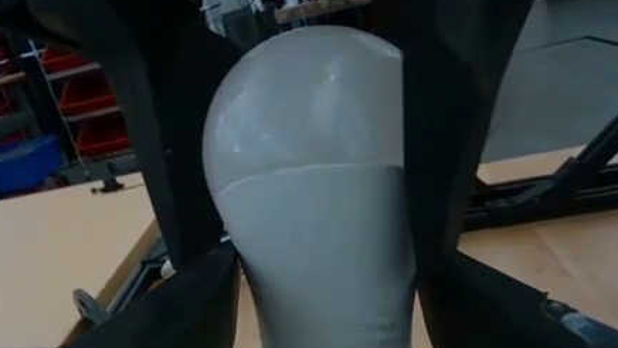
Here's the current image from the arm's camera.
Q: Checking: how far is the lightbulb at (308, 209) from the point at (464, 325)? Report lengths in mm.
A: It's about 36 millimeters.
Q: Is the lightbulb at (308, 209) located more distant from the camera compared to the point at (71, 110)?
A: No.
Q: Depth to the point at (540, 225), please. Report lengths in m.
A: Approximately 0.523 meters.
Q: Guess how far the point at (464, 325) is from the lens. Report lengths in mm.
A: Close to 85 millimeters.
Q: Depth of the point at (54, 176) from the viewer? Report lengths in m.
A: Approximately 3.193 meters.
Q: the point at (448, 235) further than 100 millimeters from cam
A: No.
